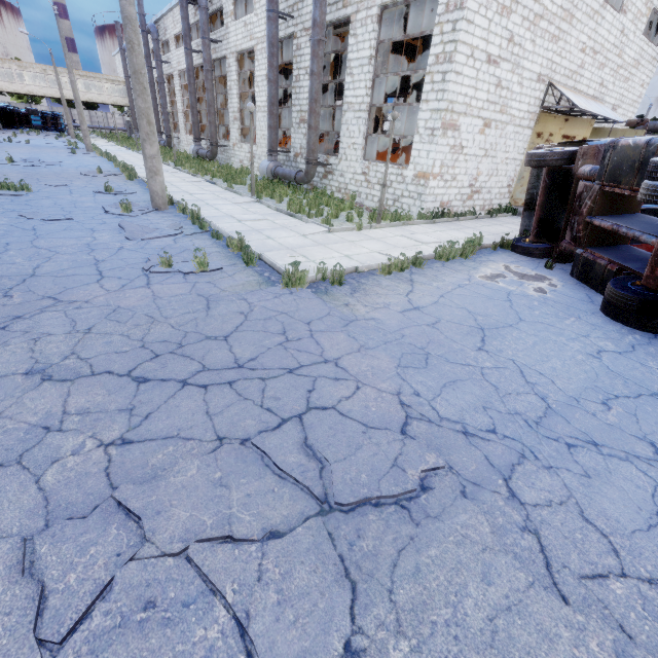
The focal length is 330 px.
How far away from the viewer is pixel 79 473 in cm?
258

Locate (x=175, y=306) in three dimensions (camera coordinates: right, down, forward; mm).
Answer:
(-2380, -342, 5094)

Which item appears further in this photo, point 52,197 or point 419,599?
point 52,197

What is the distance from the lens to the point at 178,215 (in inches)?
408

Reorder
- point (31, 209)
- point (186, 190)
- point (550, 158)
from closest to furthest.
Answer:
point (550, 158)
point (31, 209)
point (186, 190)

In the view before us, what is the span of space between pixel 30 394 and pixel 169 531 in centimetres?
229

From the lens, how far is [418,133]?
478 inches

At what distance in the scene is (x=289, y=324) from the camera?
491cm

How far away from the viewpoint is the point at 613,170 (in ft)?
22.0

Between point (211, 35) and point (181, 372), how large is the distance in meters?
30.0

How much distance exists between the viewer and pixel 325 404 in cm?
349

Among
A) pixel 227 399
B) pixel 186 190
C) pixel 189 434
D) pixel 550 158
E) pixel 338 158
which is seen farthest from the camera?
pixel 338 158

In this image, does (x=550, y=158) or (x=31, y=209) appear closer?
(x=550, y=158)

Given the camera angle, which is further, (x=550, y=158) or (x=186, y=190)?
(x=186, y=190)

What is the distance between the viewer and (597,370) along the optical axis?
14.8ft

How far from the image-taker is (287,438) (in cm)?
300

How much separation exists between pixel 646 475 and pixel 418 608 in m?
2.61

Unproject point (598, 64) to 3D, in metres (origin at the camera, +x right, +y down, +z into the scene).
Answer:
(12.75, -12.50, 15.54)

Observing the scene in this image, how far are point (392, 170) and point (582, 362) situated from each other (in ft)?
37.1

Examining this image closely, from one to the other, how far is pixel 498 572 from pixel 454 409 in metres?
1.62

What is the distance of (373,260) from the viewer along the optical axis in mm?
7984

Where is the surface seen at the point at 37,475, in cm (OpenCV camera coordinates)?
(-225, 113, 254)

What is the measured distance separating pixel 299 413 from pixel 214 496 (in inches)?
43.6
